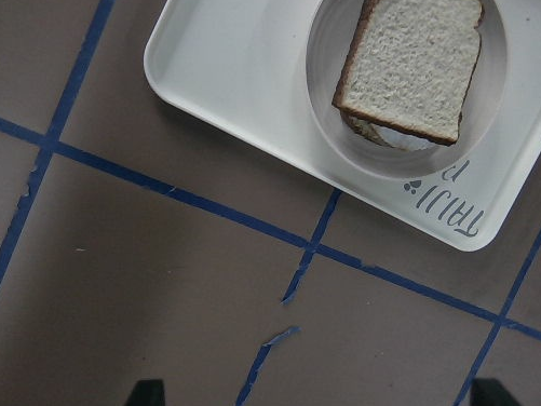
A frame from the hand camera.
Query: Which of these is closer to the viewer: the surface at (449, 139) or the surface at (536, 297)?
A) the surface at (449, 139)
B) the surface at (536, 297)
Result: A
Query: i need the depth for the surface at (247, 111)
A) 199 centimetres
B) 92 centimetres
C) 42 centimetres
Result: C
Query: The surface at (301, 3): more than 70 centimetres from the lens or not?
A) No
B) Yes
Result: A
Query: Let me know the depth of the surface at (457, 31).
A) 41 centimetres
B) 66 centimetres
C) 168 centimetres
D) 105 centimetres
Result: A
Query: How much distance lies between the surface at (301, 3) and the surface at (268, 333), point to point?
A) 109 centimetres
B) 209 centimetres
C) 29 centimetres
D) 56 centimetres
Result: C
